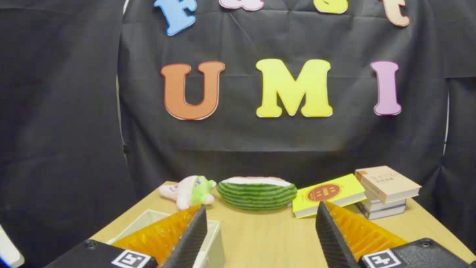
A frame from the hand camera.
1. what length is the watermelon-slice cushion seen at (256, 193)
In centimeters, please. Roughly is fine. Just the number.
29
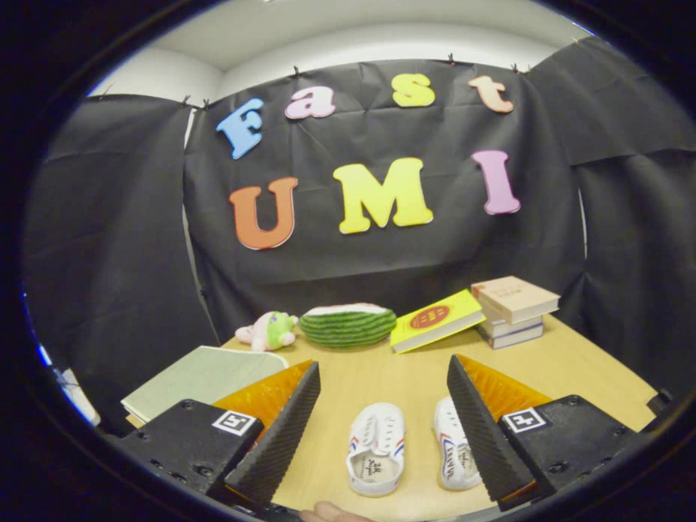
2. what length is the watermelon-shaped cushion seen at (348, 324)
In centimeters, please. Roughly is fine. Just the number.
29
